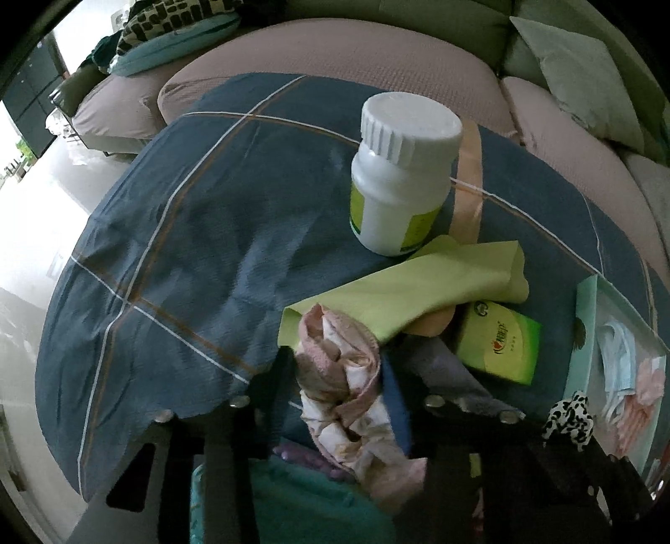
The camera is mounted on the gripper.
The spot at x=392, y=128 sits 9.2cm from the camera.
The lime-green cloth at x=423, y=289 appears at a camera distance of 12.8cm.
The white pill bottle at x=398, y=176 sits 11.2cm from the camera.
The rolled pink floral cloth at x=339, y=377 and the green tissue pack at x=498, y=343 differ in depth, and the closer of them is the rolled pink floral cloth.
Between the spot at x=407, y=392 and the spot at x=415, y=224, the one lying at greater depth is the spot at x=415, y=224.
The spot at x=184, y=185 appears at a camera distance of 18.2cm.
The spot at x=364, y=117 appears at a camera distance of 10.0cm.
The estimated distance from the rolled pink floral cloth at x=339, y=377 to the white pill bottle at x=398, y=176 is 9.7cm.
